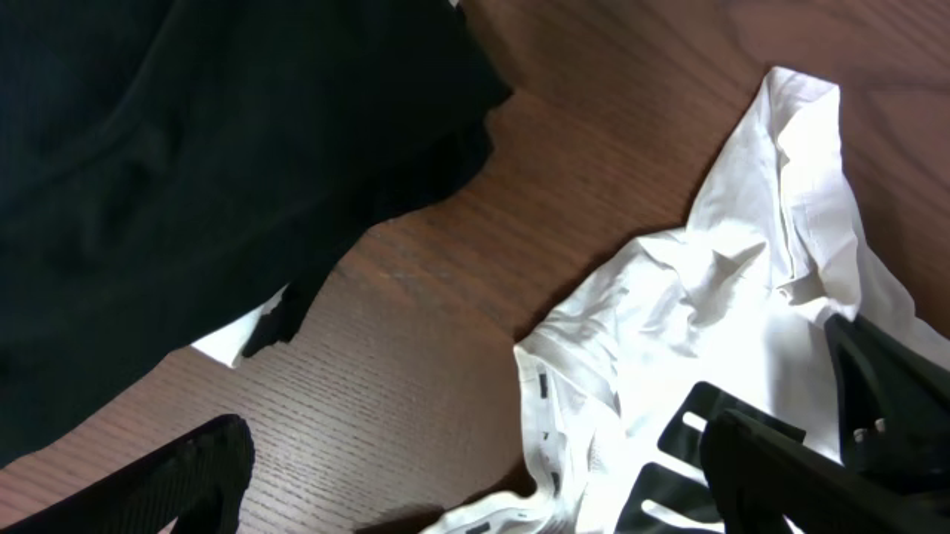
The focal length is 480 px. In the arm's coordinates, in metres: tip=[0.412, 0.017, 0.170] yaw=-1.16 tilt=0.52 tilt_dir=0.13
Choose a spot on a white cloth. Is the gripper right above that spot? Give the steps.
White cloth: at (704, 309)
Going straight down, the gripper lands at: (427, 339)
Offset right in the picture ≈ 0.164 m
Offset up in the picture ≈ 0.017 m
Picture right, in the arm's axes = (cos(yaw), sin(yaw)) = (cos(-1.16), sin(-1.16)) = (0.399, -0.917)
Picture up, in the arm's axes = (-sin(yaw), cos(yaw)) = (0.917, 0.399)
Move = offset right × picture right + offset up × picture up = 0.164 × (0.399, -0.917) + 0.017 × (0.917, 0.399) = (0.081, -0.144) m
Target = tip + move = (0.412, 0.017) + (0.081, -0.144) = (0.493, -0.127) m
Length of the move = √(0.081² + (-0.144)²) = 0.165 m
Lined up (within 0.02 m)? 0.165 ≥ 0.02, so no
